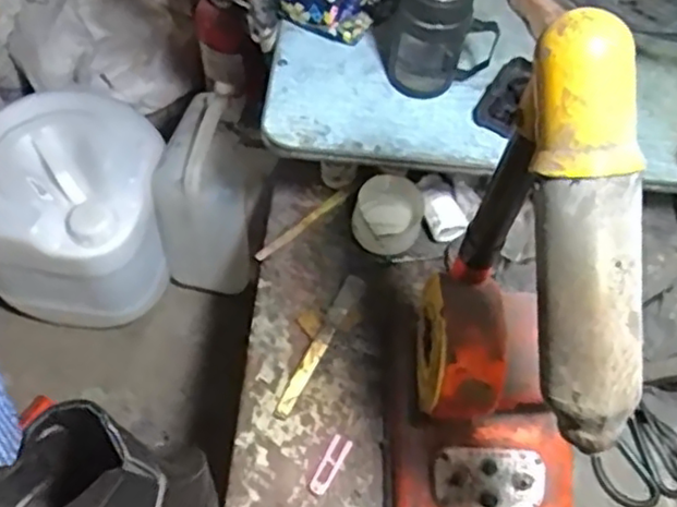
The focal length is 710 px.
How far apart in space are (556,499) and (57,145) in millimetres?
858

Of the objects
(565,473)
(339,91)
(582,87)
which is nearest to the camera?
(582,87)

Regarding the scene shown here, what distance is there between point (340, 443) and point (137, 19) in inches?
40.14

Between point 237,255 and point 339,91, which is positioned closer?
point 339,91

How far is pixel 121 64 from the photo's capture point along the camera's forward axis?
141.0 centimetres

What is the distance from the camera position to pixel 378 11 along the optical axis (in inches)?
33.44

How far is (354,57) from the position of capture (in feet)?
2.772

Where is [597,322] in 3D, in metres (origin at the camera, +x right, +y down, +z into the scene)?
(0.155, 0.041, 0.427)

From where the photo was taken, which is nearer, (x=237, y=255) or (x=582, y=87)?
(x=582, y=87)

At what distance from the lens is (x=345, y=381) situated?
846 mm

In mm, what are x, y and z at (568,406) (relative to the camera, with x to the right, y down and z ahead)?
(145, 96, 453)

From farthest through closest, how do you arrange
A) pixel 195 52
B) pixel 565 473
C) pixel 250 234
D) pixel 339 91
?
pixel 195 52 > pixel 250 234 > pixel 339 91 > pixel 565 473

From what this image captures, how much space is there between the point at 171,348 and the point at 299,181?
0.451 meters

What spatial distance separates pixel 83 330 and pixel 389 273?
0.627 m

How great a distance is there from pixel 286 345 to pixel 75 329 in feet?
1.835

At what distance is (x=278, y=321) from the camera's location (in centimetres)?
88.2

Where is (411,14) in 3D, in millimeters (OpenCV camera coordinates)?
(77, -251, 735)

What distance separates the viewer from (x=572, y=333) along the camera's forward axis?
1.414ft

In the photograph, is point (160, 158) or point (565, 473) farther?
point (160, 158)

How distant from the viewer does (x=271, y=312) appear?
89.0 centimetres

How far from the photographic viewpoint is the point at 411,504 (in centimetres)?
72.3

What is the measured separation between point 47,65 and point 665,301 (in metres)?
1.194

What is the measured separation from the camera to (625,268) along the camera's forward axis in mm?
421
